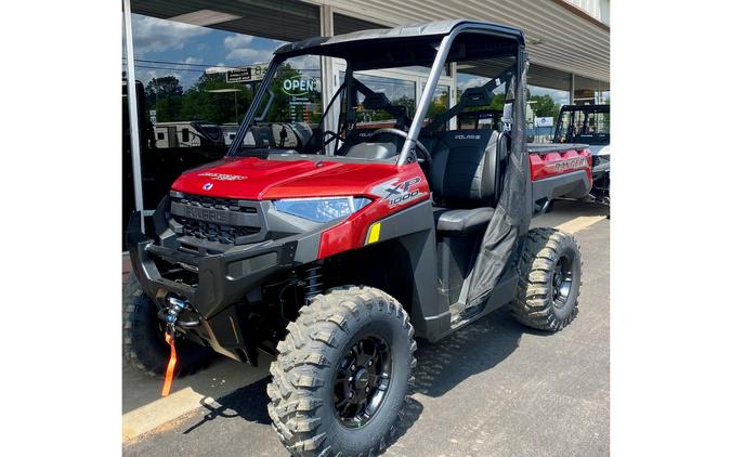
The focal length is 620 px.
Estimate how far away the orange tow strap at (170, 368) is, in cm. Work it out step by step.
Edges: (171, 334), (167, 396)
Real span ≈ 30.5 cm
Span in the image = √((171 − 167)² + (396 − 334)²) = 62 px
Distance from the camera = focal length × real span ÷ span in the image = 620 × 30.5 ÷ 62 = 305.0 cm
